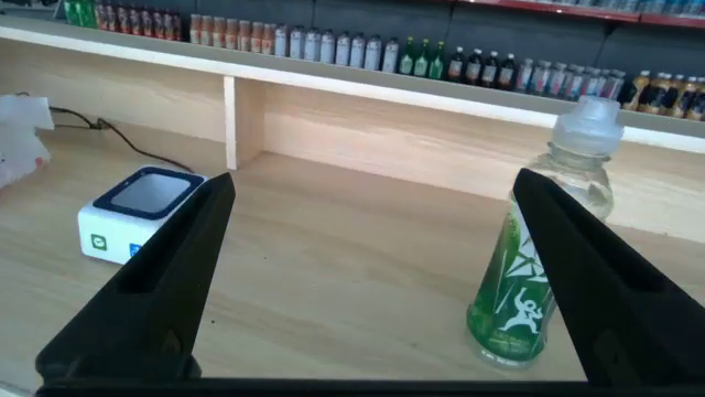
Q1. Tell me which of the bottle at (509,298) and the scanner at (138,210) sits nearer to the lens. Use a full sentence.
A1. The nearer to the camera, of the bottle at (509,298) and the scanner at (138,210), is the bottle.

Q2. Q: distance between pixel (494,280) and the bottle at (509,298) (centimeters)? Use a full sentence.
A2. The segment joining pixel (494,280) and the bottle at (509,298) has a length of 1.7 cm.

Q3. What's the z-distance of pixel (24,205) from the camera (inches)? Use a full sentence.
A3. The camera is separated from pixel (24,205) by 17.6 in.

